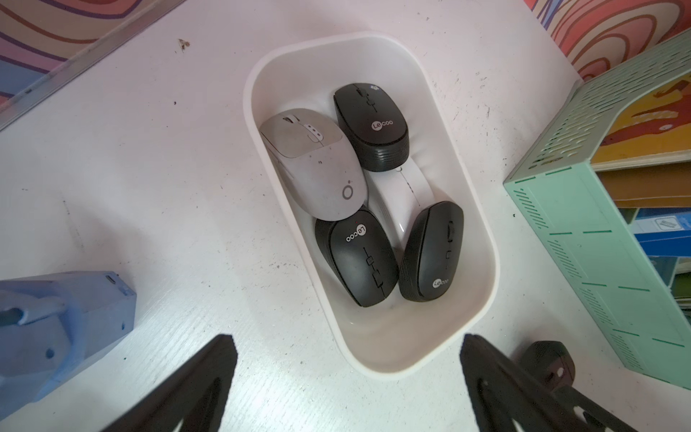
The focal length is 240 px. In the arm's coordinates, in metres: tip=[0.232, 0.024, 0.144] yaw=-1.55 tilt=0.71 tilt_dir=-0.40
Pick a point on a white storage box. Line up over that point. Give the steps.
White storage box: at (389, 336)
Where the gripper would land: (298, 296)
Error right in the image ≈ 0.081 m
Error up in the image ≈ -0.035 m
Image right, in the arm's axes = (cos(yaw), sin(yaw)) = (cos(-1.55), sin(-1.55)) = (0.021, -1.000)
Image up, in the arm's axes = (-sin(yaw), cos(yaw)) = (1.000, 0.021)
Move = error right · image right + error up · image up = 0.081 · (0.021, -1.000) + (-0.035) · (1.000, 0.021) = (-0.033, -0.082) m
Target = tip + move = (0.232, 0.024) + (-0.033, -0.082) = (0.199, -0.058) m
Distance to move = √((-0.033)² + (-0.082)²) = 0.088 m
Lined up before the move (within 0.02 m)? 0.088 ≥ 0.02, so no
